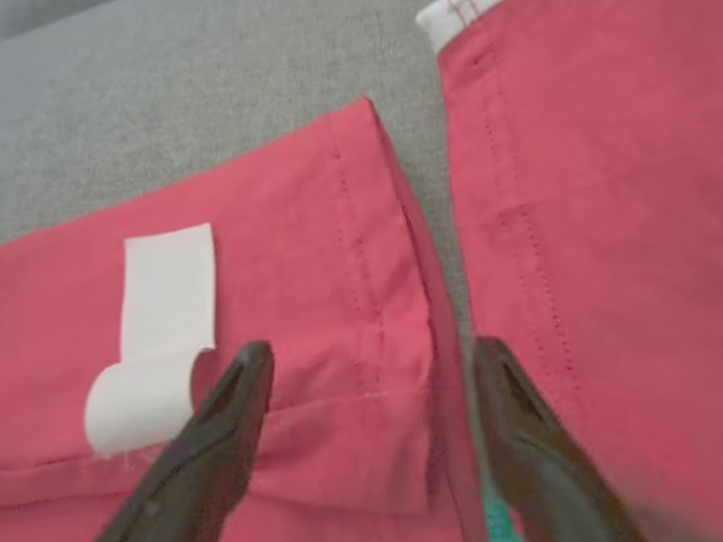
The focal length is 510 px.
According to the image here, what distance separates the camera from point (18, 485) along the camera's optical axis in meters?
0.118

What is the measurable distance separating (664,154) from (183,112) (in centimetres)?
16.2

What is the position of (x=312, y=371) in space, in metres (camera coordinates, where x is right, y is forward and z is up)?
(-0.011, 0.115, -0.023)

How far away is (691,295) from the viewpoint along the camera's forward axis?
96 millimetres

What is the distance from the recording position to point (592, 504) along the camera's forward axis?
0.065m

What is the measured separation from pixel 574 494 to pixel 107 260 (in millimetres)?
129

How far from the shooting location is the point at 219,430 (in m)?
0.079

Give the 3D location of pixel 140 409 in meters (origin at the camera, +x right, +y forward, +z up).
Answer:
(-0.049, 0.112, -0.031)

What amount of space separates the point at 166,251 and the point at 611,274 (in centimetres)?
11.0

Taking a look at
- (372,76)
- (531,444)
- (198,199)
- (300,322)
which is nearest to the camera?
(531,444)

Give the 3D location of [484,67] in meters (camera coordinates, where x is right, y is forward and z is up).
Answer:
(0.034, 0.144, 0.056)

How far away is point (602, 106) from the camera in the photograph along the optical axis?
116 millimetres

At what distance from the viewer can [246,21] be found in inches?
8.80

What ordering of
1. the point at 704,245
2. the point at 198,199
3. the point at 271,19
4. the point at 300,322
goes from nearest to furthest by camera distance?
1. the point at 704,245
2. the point at 300,322
3. the point at 198,199
4. the point at 271,19

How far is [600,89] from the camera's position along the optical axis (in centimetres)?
11.7

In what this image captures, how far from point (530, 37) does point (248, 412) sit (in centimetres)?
11.5

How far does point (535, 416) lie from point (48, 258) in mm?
137

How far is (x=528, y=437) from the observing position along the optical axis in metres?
0.078

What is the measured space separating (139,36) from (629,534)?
26.5cm

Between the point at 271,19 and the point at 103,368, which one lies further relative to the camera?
the point at 271,19

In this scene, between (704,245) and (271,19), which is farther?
(271,19)

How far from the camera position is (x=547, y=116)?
0.125 meters
